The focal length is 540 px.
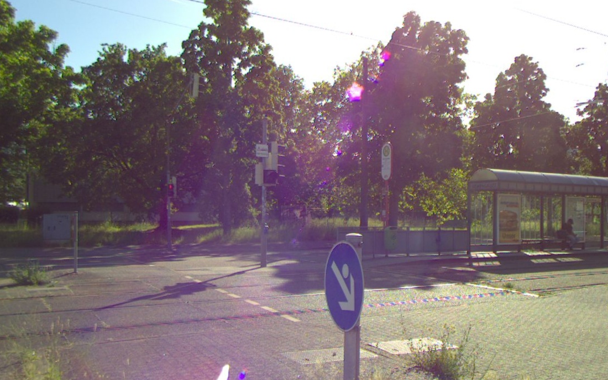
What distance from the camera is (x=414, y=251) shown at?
712 inches

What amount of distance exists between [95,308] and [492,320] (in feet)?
18.5

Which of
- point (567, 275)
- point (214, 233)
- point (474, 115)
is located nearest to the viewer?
point (567, 275)

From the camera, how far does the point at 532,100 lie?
39.5 m

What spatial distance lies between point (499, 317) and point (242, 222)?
28.4 m

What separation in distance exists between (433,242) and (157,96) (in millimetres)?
18842

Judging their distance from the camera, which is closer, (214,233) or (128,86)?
(214,233)

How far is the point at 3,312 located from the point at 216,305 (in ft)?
9.75

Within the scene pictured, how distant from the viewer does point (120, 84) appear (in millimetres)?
31505

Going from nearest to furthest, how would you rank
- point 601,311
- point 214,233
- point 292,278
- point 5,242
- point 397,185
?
point 601,311 → point 292,278 → point 5,242 → point 214,233 → point 397,185

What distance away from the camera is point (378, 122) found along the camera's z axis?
33.6 meters

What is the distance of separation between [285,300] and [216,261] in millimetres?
7486

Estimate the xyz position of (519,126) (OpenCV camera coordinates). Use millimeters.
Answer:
(15376, -4312, 38926)

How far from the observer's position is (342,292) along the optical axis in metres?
3.63

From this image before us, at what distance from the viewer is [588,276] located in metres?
12.3

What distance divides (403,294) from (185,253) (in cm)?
1178

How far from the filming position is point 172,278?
11499 mm

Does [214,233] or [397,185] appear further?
[397,185]

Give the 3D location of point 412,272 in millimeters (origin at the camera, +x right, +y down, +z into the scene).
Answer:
(2595, 1896, 12884)

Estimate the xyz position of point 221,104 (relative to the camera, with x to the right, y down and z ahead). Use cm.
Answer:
(-407, -407, 2709)

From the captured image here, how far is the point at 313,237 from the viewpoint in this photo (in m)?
29.4

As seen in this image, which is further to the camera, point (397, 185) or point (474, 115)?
point (474, 115)

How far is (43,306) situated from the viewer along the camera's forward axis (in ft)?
26.3
